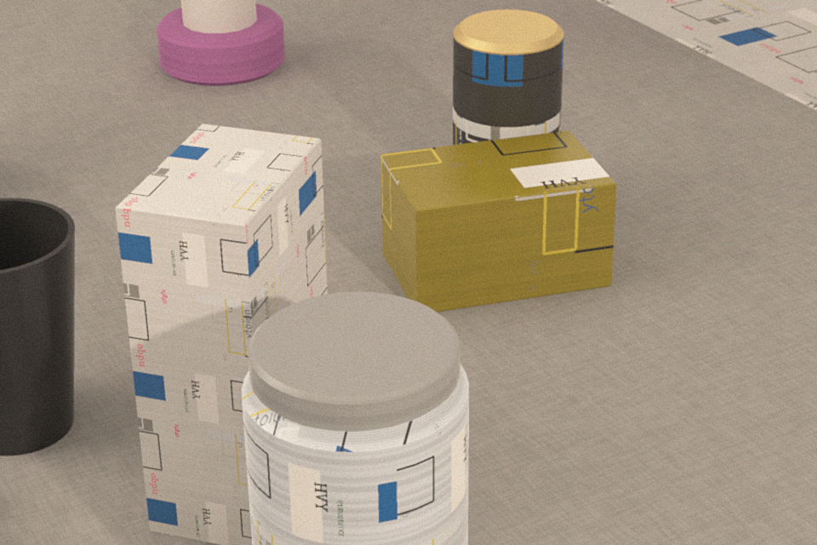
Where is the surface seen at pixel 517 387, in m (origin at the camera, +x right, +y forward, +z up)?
(0.057, 0.884, -0.060)

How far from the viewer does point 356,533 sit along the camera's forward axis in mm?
623

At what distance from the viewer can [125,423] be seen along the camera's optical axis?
2.815 feet

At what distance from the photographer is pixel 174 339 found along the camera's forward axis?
72.2cm

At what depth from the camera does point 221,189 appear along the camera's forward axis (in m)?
0.711

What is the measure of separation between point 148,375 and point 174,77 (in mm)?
553

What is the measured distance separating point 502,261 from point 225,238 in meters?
0.288

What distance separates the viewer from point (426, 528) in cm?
63.3

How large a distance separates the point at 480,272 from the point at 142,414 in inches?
10.32

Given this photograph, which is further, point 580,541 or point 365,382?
point 580,541

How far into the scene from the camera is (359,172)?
1.113 meters

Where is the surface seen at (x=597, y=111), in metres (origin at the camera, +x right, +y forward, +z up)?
(0.134, 1.196, 0.114)

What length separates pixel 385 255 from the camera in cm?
100.5

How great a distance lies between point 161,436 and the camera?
0.750 m

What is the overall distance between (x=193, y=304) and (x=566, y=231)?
0.301 meters

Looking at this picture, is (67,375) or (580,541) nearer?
(580,541)

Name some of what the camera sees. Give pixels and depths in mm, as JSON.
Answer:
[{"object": "jar", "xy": [357, 425], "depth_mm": 604}]

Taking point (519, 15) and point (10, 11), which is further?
point (10, 11)
